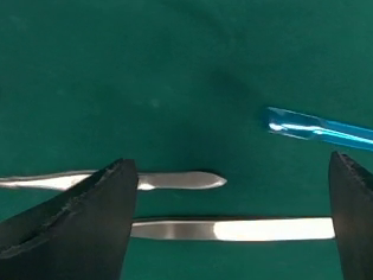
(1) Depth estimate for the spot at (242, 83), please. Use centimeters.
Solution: 18.6
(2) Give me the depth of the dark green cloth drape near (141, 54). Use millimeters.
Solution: 182
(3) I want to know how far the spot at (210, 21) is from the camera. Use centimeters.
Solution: 17.8
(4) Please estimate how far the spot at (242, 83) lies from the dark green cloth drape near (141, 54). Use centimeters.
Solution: 4.1
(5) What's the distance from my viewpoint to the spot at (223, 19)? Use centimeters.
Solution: 17.7
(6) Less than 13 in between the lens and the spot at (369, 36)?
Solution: yes
